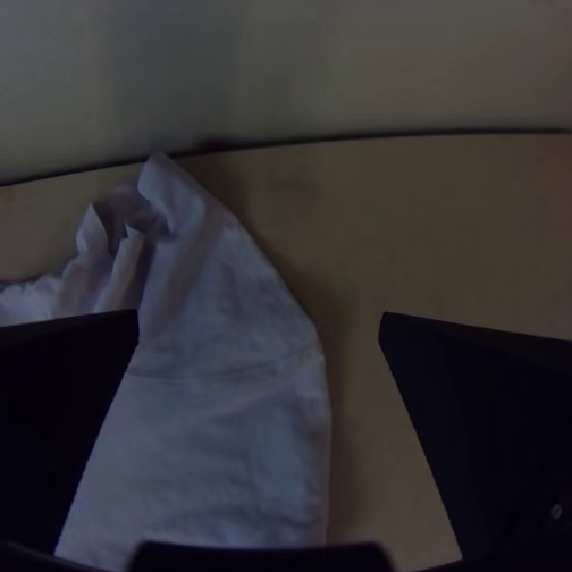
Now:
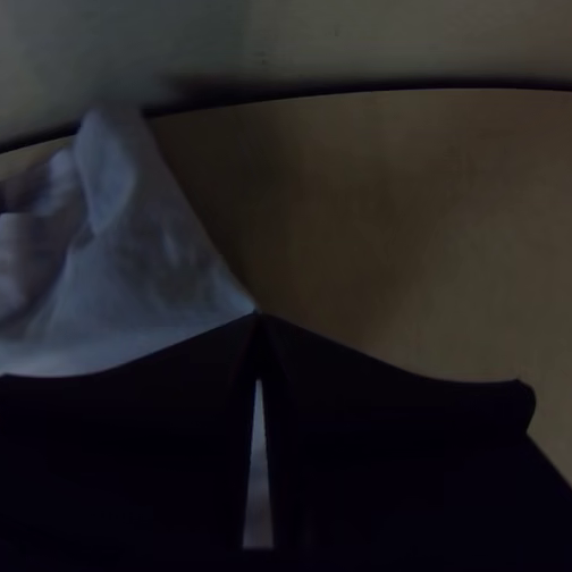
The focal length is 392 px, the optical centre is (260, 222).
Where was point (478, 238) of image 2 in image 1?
[426, 221]
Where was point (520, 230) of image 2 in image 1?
[455, 217]
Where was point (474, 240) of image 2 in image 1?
[424, 222]
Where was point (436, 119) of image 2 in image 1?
[400, 155]
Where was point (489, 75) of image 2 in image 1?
[438, 128]
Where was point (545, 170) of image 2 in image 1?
[473, 183]
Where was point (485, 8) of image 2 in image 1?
[427, 86]
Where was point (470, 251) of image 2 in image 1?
[421, 228]
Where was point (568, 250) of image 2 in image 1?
[490, 229]
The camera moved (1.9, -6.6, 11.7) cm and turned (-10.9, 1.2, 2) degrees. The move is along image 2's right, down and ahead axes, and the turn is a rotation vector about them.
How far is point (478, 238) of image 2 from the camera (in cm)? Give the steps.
In image 1: (426, 221)
Lens distortion: too large to triangulate
Depth ≈ 16.1 cm
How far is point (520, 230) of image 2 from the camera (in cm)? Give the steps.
In image 1: (455, 217)
Lens distortion: too large to triangulate
Depth ≈ 15.9 cm
